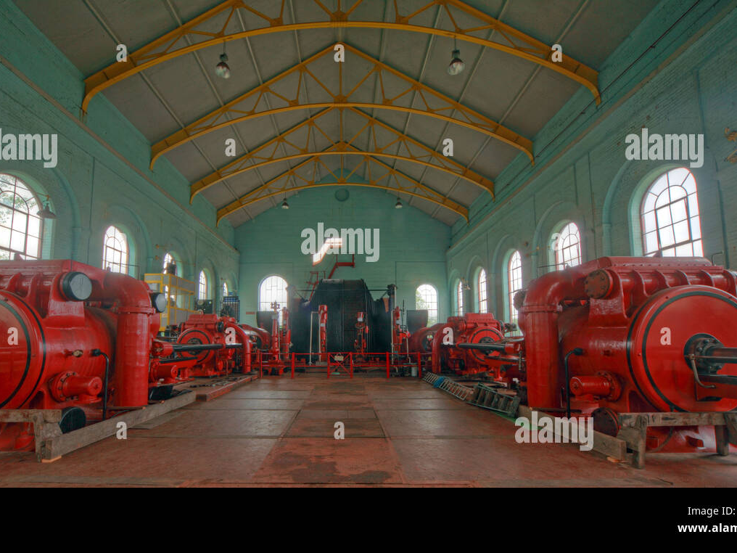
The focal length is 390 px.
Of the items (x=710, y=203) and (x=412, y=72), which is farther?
(x=412, y=72)

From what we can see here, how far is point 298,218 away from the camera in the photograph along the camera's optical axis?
79.5 ft

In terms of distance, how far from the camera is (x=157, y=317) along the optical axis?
534 centimetres

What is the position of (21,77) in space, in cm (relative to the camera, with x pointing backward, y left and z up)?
(-795, 751, 429)

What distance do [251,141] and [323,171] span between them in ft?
25.2

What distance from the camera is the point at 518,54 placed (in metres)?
10.4

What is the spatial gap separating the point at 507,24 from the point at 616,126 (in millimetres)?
3865

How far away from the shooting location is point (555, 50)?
34.5 feet

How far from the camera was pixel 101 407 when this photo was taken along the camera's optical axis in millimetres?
4940

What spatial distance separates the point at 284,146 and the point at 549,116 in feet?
38.1

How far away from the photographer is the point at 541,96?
1219cm

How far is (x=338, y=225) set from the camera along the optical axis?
24.5 meters

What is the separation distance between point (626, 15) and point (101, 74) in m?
12.9

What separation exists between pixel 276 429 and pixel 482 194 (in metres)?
16.7

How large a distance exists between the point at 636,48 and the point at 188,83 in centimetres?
1192

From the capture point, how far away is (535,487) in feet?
9.95

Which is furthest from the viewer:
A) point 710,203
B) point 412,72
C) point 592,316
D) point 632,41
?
point 412,72

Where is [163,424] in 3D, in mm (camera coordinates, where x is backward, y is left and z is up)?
(-4915, 2672, -1926)

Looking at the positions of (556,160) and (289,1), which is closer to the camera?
(289,1)

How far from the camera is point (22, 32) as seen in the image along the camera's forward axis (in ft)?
26.2

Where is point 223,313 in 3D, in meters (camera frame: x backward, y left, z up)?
(-15.96, 6.07, -1.53)

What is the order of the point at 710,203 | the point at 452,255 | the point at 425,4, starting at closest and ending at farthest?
the point at 710,203, the point at 425,4, the point at 452,255

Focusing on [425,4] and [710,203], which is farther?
[425,4]
